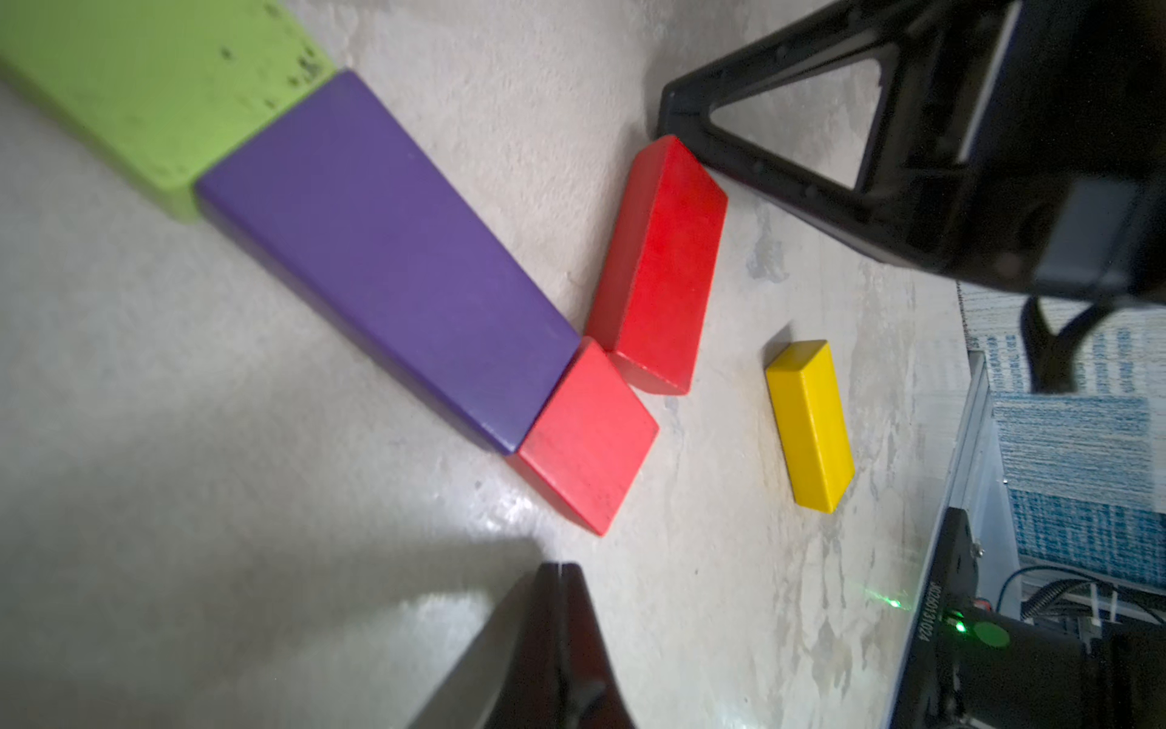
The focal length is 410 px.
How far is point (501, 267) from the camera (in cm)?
7.6
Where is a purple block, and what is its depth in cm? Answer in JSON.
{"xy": [330, 193], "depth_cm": 6.0}
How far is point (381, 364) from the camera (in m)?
0.074
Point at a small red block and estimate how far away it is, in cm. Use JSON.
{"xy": [580, 454], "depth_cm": 8.5}
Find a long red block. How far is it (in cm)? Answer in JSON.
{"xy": [645, 322], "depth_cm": 10.2}
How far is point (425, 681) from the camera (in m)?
0.079
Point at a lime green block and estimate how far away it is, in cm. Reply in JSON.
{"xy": [164, 79], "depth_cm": 5.0}
